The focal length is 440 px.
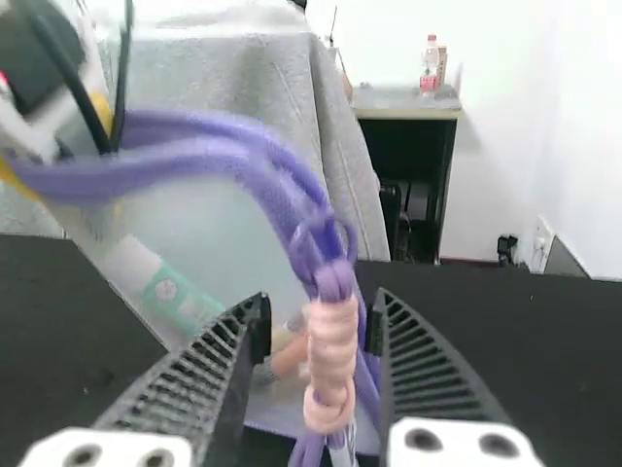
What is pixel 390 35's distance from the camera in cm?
168.5

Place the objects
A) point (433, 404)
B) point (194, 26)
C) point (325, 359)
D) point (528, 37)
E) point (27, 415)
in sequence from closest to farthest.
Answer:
point (433, 404), point (325, 359), point (27, 415), point (194, 26), point (528, 37)

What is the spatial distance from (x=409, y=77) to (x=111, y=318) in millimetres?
1575

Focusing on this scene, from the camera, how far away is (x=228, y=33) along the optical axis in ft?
1.723

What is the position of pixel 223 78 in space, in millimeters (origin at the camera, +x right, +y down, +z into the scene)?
(-117, -190, 538)

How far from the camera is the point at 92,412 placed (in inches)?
11.83

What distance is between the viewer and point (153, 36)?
1.769 feet

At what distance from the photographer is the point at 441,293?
0.411 meters

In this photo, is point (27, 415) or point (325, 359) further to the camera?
point (27, 415)

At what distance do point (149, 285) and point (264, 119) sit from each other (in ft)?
1.266

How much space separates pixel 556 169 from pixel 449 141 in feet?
1.233

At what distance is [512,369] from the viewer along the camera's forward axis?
326 mm

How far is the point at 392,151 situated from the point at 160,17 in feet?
3.937

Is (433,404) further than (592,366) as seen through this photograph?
No

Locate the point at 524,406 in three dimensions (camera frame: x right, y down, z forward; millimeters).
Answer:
(139, 116, 297)

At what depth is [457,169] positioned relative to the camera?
1.705m

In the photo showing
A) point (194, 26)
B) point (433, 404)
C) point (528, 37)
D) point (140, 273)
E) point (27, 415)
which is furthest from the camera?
point (528, 37)

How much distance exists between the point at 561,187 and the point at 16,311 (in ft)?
4.507

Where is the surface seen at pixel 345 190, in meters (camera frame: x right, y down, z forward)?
(0.036, -0.059, 0.588)

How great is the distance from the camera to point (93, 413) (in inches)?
11.76

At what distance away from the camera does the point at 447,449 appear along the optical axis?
7.4cm

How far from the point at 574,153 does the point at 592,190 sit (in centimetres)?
14.8

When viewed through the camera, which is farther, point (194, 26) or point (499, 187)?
point (499, 187)
